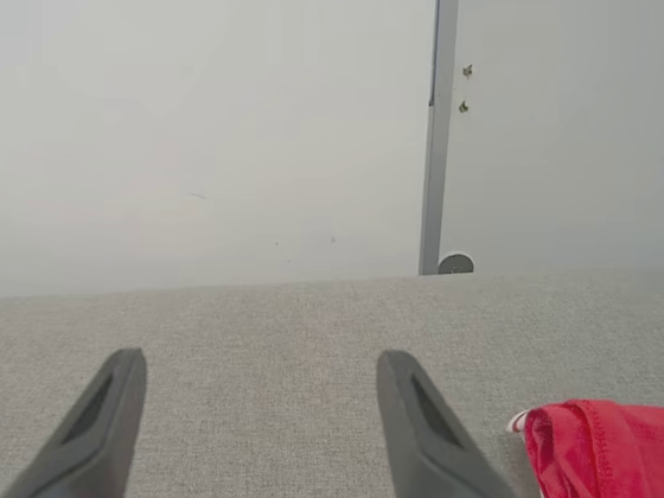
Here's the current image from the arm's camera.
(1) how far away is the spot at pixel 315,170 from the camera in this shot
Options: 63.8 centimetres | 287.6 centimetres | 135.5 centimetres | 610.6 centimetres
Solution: 63.8 centimetres
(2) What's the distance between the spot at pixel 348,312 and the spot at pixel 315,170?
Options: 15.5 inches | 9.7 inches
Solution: 9.7 inches
